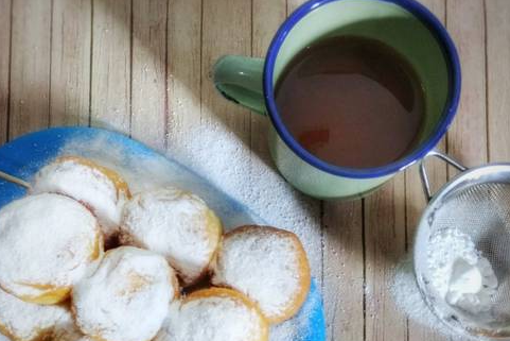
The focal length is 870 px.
I'd like to know the distance between the donut at (41, 246) and pixel (283, 244). Measure in centimetres. A rough figure will do. Don't use digits.
Answer:
Eleven centimetres
Which one's further back, pixel (101, 0) or the ceramic mug?
Answer:
Pixel (101, 0)
What is the direct line distance between the ceramic mug at (370, 24) and pixel (101, 0)? Measure in centimetres. A rough figure will do. Don't use digits.
Answer:
Sixteen centimetres
Can you tell how far pixel (283, 244) is from the camera? Measure in centimetres. A rough figure will do. Don't use digits.
Answer:
Forty-one centimetres
Work out how far the donut at (41, 246) is from the camera's viewpoint. Measure in centimetres. A rough figure will do. Don't use digits.
Answer:
Thirty-nine centimetres
